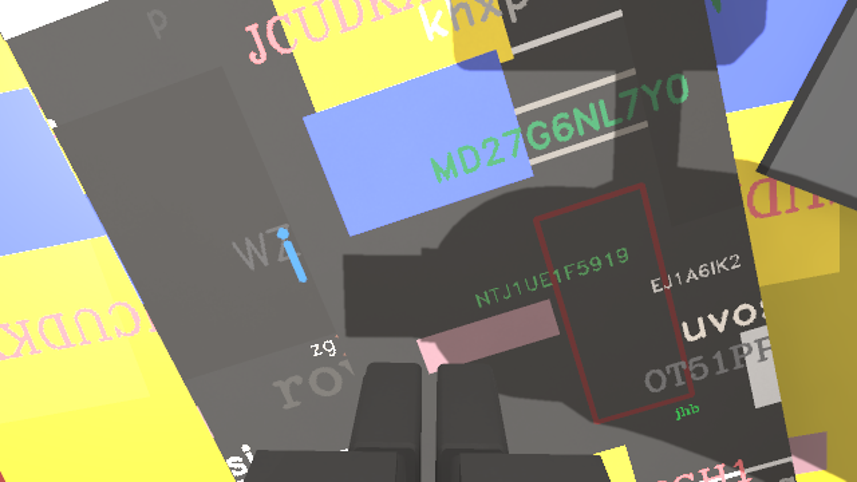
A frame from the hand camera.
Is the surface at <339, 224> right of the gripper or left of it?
left

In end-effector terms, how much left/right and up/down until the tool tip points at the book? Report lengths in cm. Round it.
left 0 cm, up 2 cm

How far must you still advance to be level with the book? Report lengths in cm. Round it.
6 cm

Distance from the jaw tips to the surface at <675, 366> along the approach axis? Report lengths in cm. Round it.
6 cm

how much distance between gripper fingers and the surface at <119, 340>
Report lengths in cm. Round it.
13 cm

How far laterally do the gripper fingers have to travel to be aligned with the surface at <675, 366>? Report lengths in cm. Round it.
right 7 cm

